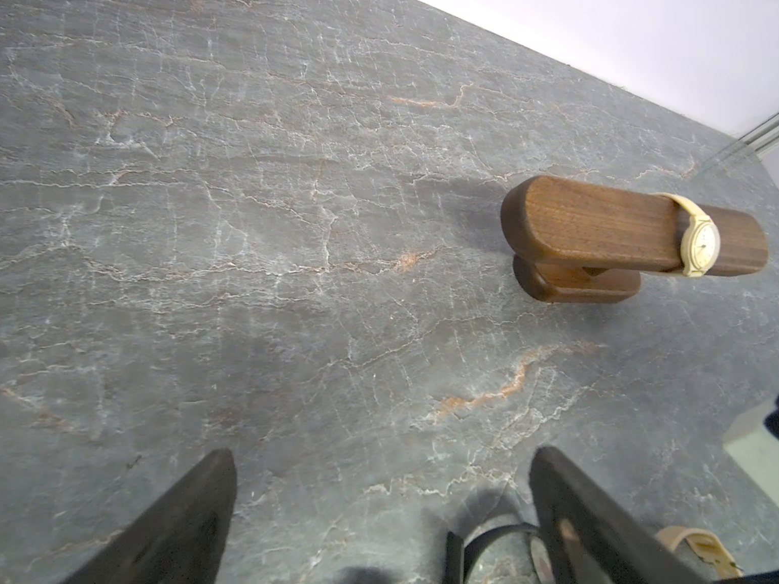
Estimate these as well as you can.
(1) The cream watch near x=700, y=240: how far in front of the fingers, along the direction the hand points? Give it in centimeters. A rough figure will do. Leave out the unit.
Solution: 16
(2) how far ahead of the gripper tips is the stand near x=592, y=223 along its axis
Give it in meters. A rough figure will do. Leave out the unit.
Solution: 0.14
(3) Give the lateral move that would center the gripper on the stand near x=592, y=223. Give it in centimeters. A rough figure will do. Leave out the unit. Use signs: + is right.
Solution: 13
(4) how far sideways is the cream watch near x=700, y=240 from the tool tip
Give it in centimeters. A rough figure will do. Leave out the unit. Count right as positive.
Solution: 22
